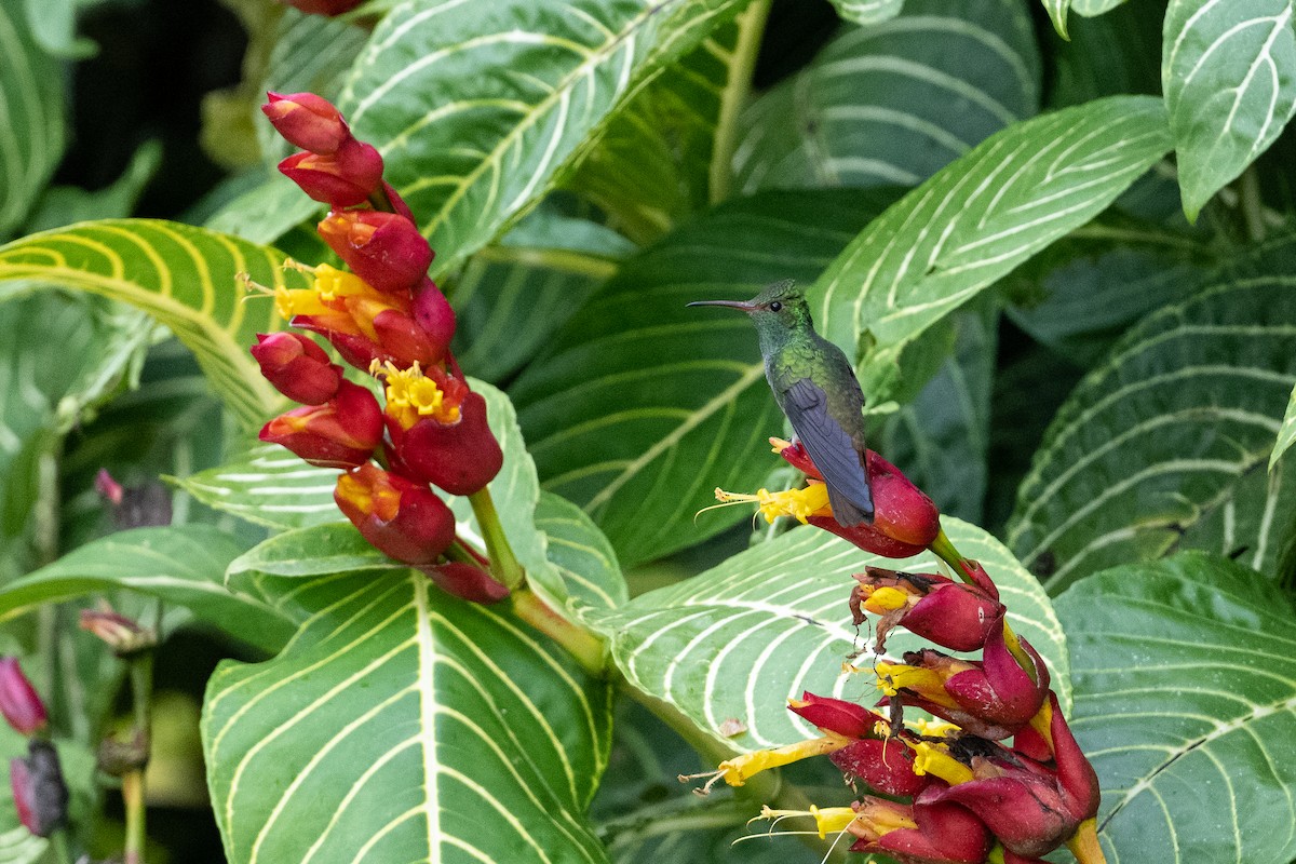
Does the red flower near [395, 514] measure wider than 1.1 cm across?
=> yep
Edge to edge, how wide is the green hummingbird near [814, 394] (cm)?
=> ~2.4 cm
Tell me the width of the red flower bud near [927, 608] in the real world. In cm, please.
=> ~1.7 cm
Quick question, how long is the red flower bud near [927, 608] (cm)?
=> ~4.1 cm
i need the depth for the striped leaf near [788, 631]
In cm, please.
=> ~61.6 cm
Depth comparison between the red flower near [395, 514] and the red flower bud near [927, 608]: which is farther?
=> the red flower
